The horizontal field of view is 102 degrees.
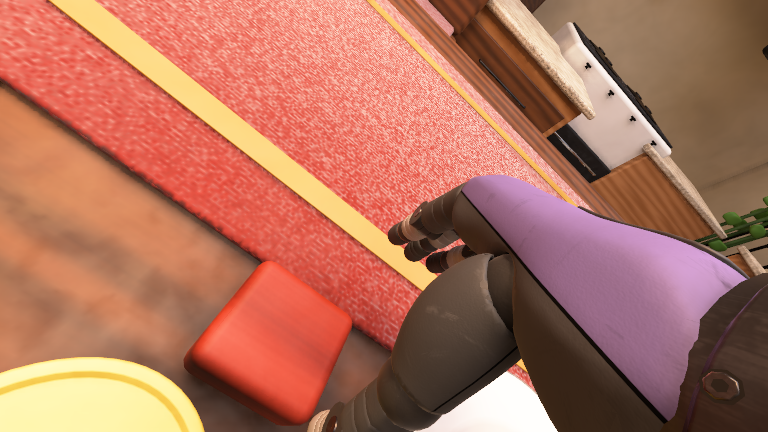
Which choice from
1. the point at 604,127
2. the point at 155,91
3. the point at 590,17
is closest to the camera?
the point at 155,91

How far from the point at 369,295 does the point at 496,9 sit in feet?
5.287

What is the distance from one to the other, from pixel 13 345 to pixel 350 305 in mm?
180

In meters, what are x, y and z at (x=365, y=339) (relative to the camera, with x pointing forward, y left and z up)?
(0.255, 0.015, -0.100)

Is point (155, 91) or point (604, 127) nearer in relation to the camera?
point (155, 91)

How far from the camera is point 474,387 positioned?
3.26 inches

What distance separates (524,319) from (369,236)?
231 mm

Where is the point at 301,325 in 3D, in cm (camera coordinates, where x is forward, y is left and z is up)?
(19.0, 5.0, -6.6)

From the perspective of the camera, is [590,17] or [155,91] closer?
[155,91]

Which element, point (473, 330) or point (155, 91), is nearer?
point (473, 330)

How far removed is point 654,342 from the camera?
0.047 m

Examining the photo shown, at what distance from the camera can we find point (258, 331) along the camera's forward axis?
0.571 feet

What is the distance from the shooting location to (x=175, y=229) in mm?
210

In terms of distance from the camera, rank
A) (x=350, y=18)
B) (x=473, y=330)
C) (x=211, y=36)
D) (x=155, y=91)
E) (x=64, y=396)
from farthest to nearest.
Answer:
1. (x=350, y=18)
2. (x=211, y=36)
3. (x=155, y=91)
4. (x=64, y=396)
5. (x=473, y=330)

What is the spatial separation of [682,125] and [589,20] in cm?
147.0

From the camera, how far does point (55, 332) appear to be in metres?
0.156

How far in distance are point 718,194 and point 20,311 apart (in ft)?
16.125

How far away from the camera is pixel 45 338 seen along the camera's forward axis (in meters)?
0.154

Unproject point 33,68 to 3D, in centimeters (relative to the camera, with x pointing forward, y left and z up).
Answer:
(19.8, 22.0, 9.3)

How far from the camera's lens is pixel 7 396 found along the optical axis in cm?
10.5

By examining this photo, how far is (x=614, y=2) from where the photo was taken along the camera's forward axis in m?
2.773

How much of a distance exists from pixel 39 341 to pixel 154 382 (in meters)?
0.079

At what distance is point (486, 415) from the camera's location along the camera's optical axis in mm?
223
